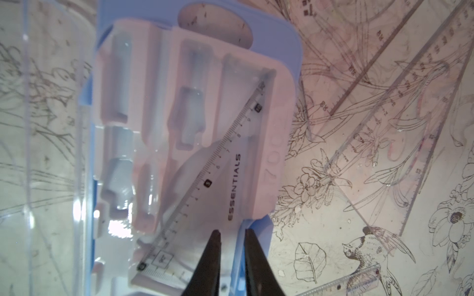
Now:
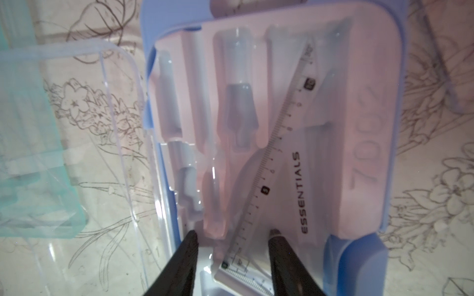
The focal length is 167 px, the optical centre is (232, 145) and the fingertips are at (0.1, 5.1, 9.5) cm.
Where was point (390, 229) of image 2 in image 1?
[273, 212]
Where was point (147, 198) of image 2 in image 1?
[46, 184]
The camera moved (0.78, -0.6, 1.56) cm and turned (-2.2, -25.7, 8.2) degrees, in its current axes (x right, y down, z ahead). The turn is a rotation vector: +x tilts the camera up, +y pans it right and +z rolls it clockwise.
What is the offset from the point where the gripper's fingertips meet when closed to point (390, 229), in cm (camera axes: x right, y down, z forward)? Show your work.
In image 1: (273, 212)
Lens distortion: small
With the camera's turn undone = (273, 212) rotated by (2.2, 25.7, -8.2) degrees = (380, 207)
Shift in y = 207 - 229 = -22 px
Pixels from centre = 207 - 145 = 62 px
Depth = (focal length × move down - pixels from centre × move ahead) / shift = (167 × (-0.6) - 62 × 1.56) / (-22) = (-100.2 - 96.72) / (-22) = -196.92 / (-22) = 9.0 cm
Right of the camera ≈ 8.5 cm
Down from the camera ≈ 4.2 cm
From the fingertips = (right, down, depth) - fingertips = (8.5, 4.2, 9.0) - (0.1, 5.1, 9.5) = (8.4, -0.9, -0.5) cm
Between the fingers? no
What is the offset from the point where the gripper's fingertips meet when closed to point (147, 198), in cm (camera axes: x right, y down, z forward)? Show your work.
In image 1: (46, 184)
Lens distortion: small
With the camera's turn undone = (46, 184) rotated by (2.2, 25.7, -8.2) degrees = (168, 182)
Shift in x = 168 - 147 = 21 px
Pixels from centre = 168 - 232 = -64 px
Depth = (focal length × move right - pixels from centre × move ahead) / shift = (167 × 0.78 - (-64) × 1.56) / 21 = (130.26 - (-99.84)) / 21 = 230.1 / 21 = 11.0 cm
Right of the camera ≈ -5.6 cm
Down from the camera ≈ 3.3 cm
From the fingertips = (right, down, depth) - fingertips = (-5.6, 3.3, 11.0) - (0.1, 5.1, 9.5) = (-5.7, -1.8, 1.5) cm
Between the fingers? no
